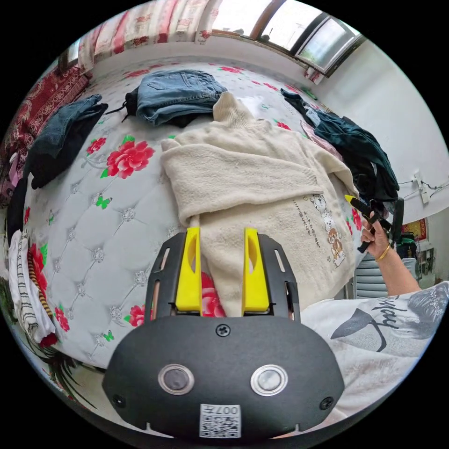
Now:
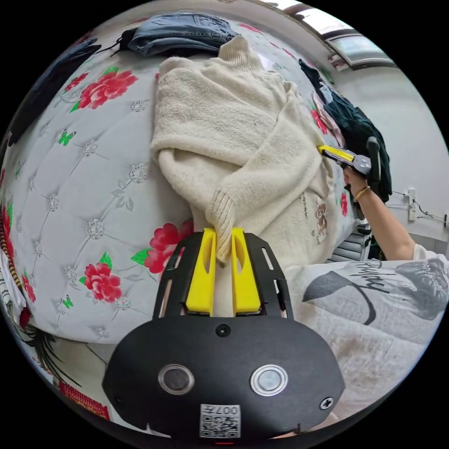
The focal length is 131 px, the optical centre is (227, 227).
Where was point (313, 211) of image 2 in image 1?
[324, 238]
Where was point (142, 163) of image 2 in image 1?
[176, 227]
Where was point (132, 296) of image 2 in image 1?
hidden
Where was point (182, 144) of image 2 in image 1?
[204, 211]
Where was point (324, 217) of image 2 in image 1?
[337, 240]
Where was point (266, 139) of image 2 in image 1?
[269, 190]
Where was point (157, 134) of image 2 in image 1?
[185, 205]
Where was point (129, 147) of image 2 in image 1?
[163, 214]
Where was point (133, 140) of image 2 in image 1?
[165, 208]
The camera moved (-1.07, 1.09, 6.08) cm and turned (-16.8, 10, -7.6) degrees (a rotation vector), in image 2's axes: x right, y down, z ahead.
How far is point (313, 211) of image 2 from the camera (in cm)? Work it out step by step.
Same point in image 1: (324, 238)
Lens distortion: too large to triangulate
Estimated depth ≈ 34.6 cm
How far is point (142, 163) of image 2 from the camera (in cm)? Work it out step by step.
Same point in image 1: (176, 227)
Lens distortion: too large to triangulate
Estimated depth ≈ 17.6 cm
